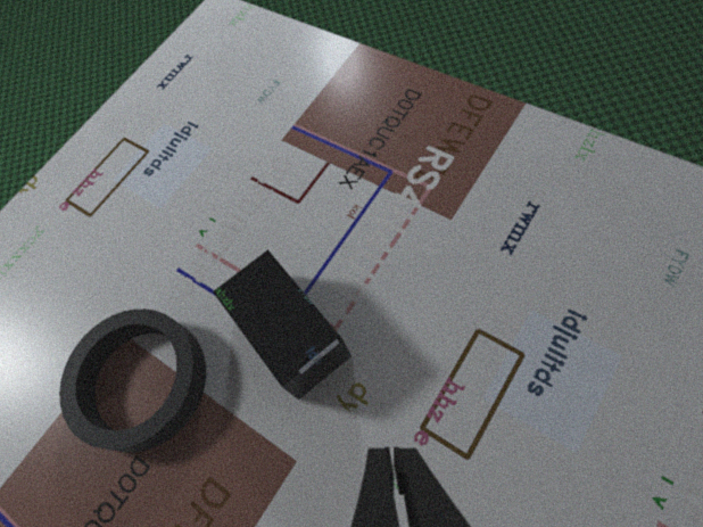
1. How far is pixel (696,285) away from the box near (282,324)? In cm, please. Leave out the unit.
28.8
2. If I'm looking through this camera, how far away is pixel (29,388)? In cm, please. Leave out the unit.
39.3
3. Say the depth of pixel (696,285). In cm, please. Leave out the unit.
35.5
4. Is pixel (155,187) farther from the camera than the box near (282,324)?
yes
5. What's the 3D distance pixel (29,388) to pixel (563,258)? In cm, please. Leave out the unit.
42.1
